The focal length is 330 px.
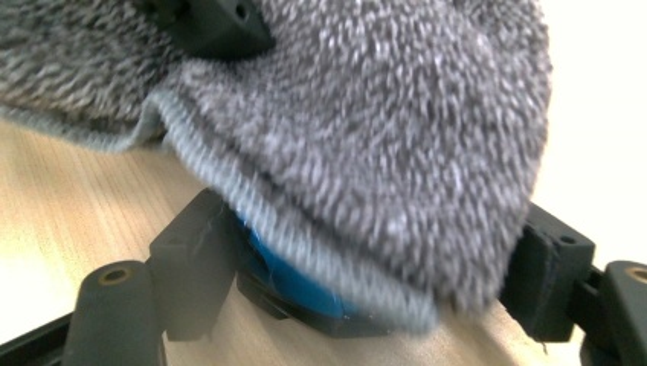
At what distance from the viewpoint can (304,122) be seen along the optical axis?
2.78 inches

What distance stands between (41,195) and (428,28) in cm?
13.5

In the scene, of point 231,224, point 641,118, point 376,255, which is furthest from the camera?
point 641,118

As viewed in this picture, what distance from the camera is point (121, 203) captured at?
114mm

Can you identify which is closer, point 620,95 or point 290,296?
point 290,296

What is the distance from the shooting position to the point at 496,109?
66 mm

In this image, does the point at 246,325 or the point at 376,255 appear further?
the point at 246,325

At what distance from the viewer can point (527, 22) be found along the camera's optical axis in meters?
0.07

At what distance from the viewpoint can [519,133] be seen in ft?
0.21

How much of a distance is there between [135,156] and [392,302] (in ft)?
0.36

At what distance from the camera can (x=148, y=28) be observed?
0.08 meters

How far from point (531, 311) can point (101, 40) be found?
109 mm

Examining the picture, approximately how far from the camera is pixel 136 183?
11.8cm

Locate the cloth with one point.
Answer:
(366, 130)

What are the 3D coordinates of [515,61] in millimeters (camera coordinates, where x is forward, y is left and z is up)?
(70, -41, 26)

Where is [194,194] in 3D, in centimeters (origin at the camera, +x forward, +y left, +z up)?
(11.5, 4.5, -0.4)

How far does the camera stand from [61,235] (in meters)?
0.11
